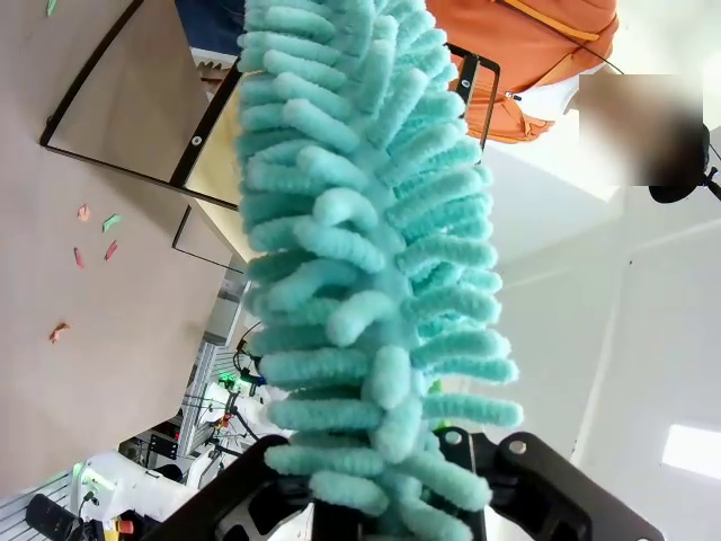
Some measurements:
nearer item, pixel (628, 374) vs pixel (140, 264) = pixel (140, 264)
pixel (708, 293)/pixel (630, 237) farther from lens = pixel (630, 237)
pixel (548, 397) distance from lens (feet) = 8.4
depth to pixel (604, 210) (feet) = 7.8
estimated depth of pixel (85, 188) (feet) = 1.2
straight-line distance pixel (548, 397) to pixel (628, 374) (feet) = 2.3
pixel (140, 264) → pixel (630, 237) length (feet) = 8.6
